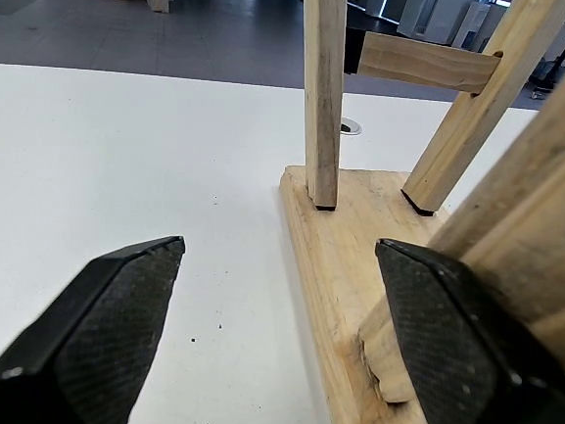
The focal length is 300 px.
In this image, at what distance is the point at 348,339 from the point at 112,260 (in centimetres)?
14.2

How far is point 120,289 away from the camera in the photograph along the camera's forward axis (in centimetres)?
6.6

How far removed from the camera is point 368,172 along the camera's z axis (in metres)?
0.331

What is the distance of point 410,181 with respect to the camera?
30.4 cm

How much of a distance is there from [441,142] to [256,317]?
0.745ft

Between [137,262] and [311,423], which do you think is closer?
[137,262]

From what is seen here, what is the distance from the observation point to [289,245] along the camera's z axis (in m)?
0.249

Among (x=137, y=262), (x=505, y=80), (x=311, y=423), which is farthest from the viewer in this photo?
(x=505, y=80)

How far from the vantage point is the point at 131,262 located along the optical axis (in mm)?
71

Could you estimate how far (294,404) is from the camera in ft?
0.506

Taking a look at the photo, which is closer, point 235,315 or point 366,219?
point 235,315

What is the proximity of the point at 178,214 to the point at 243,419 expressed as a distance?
163mm

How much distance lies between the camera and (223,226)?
25.0 centimetres

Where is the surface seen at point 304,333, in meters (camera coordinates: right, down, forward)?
(0.014, 0.079, 0.187)

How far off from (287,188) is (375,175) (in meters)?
0.106

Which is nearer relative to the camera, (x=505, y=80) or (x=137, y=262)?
(x=137, y=262)

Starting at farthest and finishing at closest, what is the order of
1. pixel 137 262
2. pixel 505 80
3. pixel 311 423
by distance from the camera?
pixel 505 80
pixel 311 423
pixel 137 262

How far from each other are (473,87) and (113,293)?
0.283 m

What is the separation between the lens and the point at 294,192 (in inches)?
10.94

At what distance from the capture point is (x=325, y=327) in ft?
0.575

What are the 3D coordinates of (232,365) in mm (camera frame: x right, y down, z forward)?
(-29, 88, 165)

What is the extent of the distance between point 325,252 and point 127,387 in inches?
6.71

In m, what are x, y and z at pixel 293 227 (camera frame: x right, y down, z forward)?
(0.009, 0.014, 0.254)
